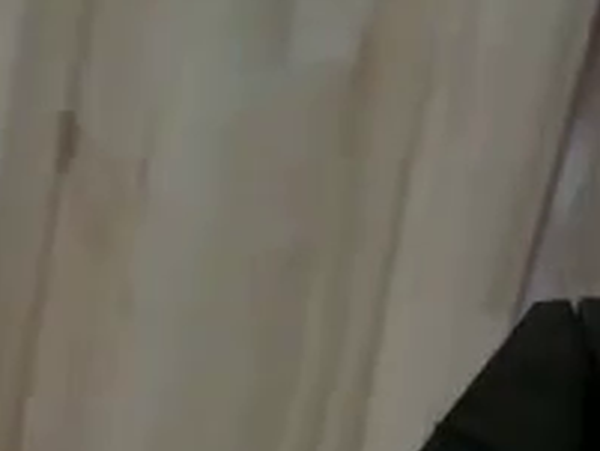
How far off is the surface at 556,100 from whoever took this picture? Reply in plain English. The estimated depth of the surface at 556,100 from the camera is 296 mm.
Estimate, in the real 3D scene, the distance from the surface at 183,76 to the surface at 494,282. Reply in plain English. Measured point to point, the surface at 183,76 and the surface at 494,282 are 121 mm apart.
Would you say the surface at 580,392 lies more than 200 mm from where the camera is? Write 1 for yes and 0 for no. 0
